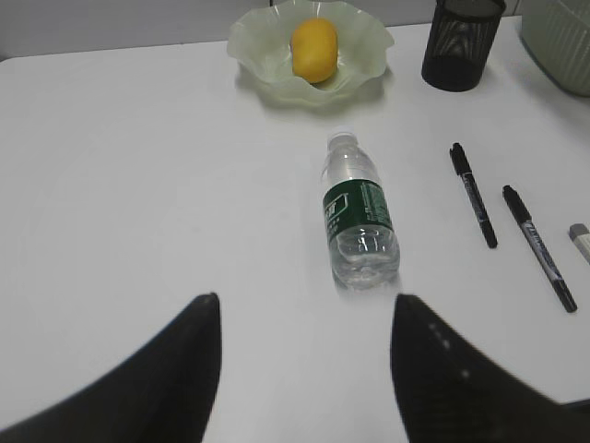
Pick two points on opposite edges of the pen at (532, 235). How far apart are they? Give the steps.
Physical size ≈ 14.1 cm
Edges: (506, 186), (573, 311)
Size in pixels = √((573 - 506)² + (311 - 186)²) = 142 px
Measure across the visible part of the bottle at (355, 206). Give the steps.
Physical size ≈ 5.5 cm
Edges: (324, 212), (385, 202)
Size in pixels = √((385 - 324)² + (212 - 202)²) = 62 px
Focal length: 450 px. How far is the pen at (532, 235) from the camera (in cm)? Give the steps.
Depth = focal length × physical size / size in pixels = 450 × 14.1 / 142 = 44.7 cm
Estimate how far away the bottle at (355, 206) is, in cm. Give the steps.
Depth = focal length × physical size / size in pixels = 450 × 5.5 / 62 = 39.9 cm
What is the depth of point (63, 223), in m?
0.454
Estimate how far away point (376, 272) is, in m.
0.391
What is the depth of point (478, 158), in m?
0.517
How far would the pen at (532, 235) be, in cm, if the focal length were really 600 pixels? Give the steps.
Depth = focal length × physical size / size in pixels = 600 × 14.1 / 142 = 59.6 cm
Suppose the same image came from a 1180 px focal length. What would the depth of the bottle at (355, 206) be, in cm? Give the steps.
Depth = focal length × physical size / size in pixels = 1180 × 5.5 / 62 = 104.7 cm
